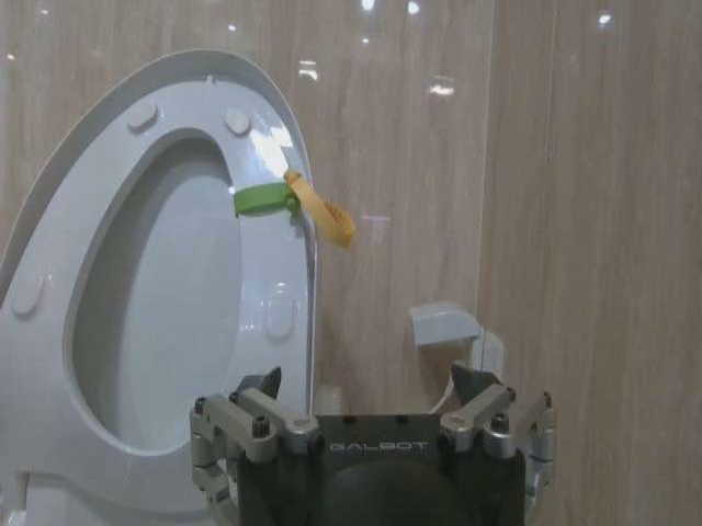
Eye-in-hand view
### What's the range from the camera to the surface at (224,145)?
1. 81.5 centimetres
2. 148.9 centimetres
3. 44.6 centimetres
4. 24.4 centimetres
3

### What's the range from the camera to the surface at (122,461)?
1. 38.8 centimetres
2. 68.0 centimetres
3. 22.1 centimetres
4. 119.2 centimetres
1

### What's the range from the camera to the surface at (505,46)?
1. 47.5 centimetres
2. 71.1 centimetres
2

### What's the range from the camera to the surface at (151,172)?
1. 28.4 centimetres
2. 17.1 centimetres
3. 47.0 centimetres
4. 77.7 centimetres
3

